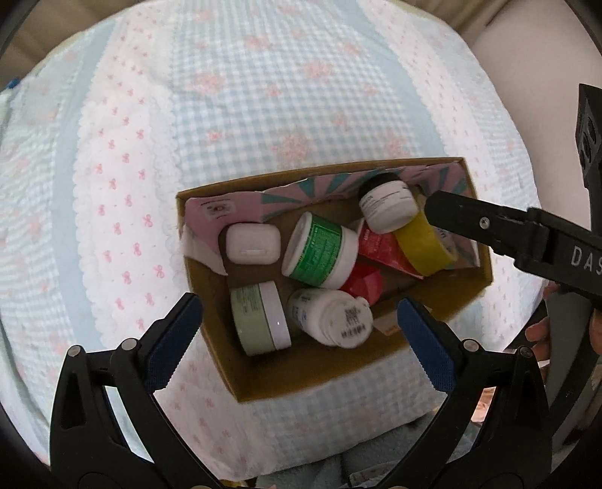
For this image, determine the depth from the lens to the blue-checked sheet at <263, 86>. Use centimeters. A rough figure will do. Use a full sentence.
The blue-checked sheet at <263, 86> is at a depth of 29cm.
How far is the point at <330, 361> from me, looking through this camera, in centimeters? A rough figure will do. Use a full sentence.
Seen from the camera, the point at <330, 361> lies at a depth of 19cm.
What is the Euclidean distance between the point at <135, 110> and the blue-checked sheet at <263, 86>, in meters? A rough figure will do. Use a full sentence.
distance from the point at <135, 110> to the blue-checked sheet at <263, 86> is roughly 0.20m
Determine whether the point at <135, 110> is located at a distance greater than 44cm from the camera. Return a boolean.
False
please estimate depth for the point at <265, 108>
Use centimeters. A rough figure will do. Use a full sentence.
Relative to the camera, the point at <265, 108> sits at a depth of 29cm.
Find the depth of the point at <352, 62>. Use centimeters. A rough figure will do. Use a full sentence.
The distance from the camera to the point at <352, 62> is 33cm.
